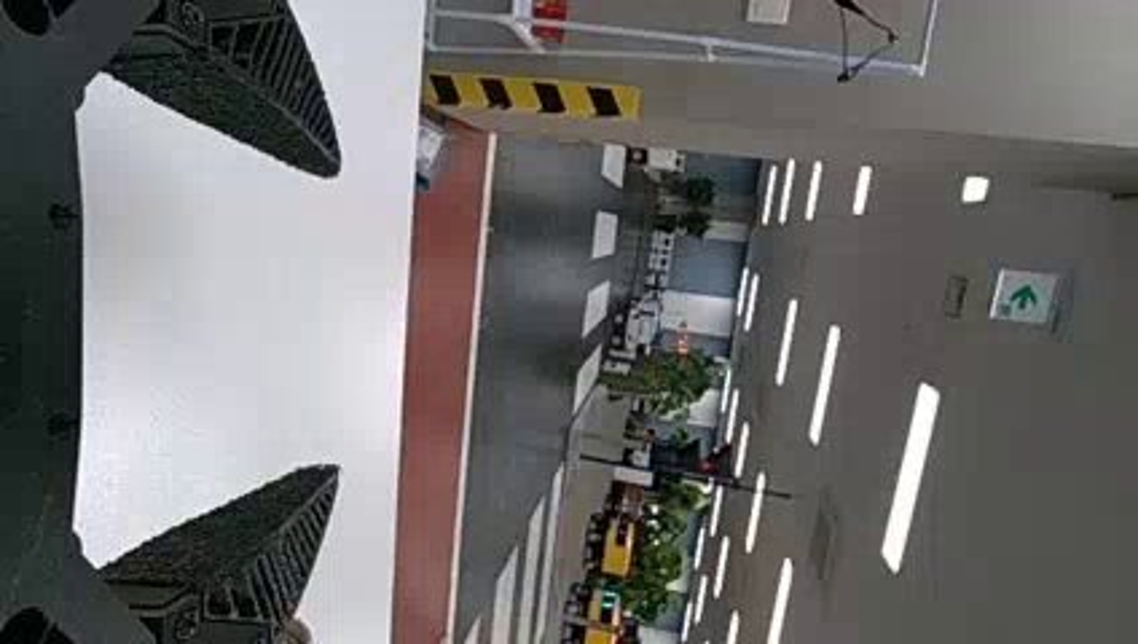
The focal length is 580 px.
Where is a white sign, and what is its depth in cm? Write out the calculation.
Pixel: (1026, 299)
Edge pixels: (1023, 323), (1028, 272)
Span in the image = sqrt((1028 - 1023)^2 + (323 - 272)^2) = 51 px
Real span ≈ 22.5 cm
Depth = focal length * real span / span in the image = 580 * 22.5 / 51 = 255.9 cm
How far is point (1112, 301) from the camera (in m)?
2.260
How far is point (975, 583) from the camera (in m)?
2.878
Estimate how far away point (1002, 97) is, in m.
1.669
